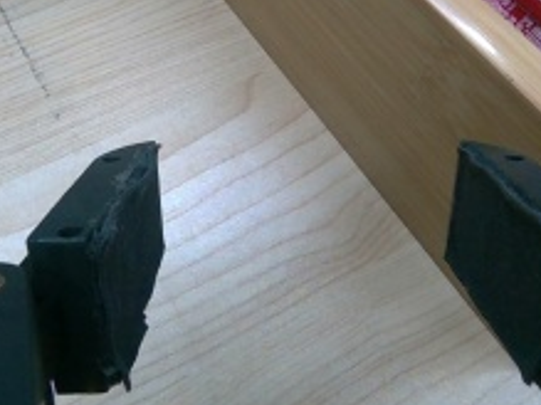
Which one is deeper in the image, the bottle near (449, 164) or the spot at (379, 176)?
not in frame
What distance is the spot at (438, 112) from the camera at in inches? Leave out the unit.
5.3
The spot at (337, 179) is how far from the camera in inches? Leave out the unit.
7.2
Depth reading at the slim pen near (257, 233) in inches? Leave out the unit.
not found
